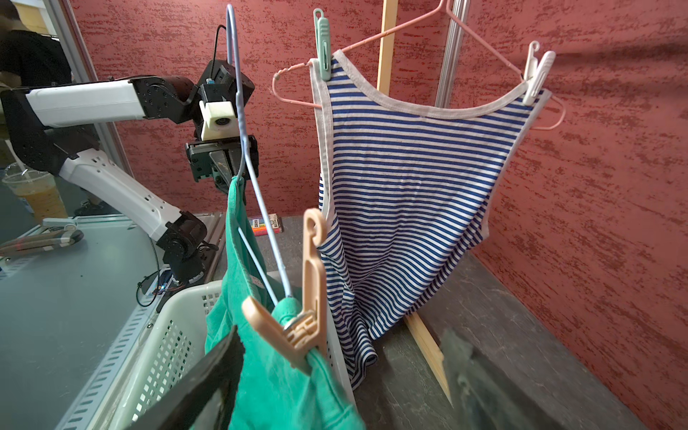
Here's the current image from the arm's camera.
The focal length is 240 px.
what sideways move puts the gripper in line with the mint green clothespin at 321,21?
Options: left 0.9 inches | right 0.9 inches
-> left 0.9 inches
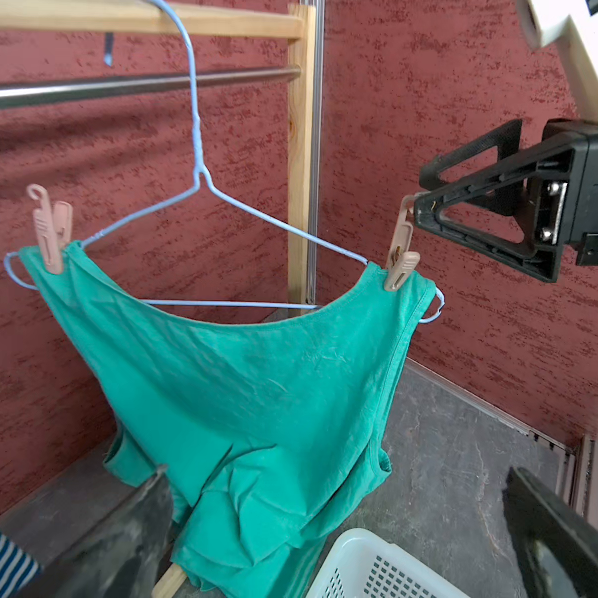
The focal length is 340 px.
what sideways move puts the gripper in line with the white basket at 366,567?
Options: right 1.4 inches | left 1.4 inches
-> right 1.4 inches
